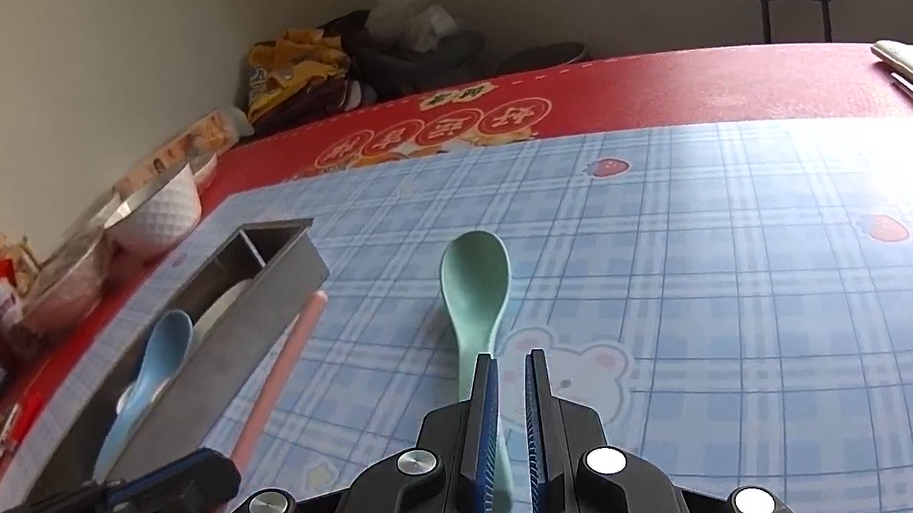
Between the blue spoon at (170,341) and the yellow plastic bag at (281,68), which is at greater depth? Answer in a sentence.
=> That would be the yellow plastic bag.
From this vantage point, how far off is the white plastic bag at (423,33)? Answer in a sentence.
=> The depth is 101.2 cm.
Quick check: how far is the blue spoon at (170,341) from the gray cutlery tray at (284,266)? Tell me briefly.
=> Looks like 9.8 cm.
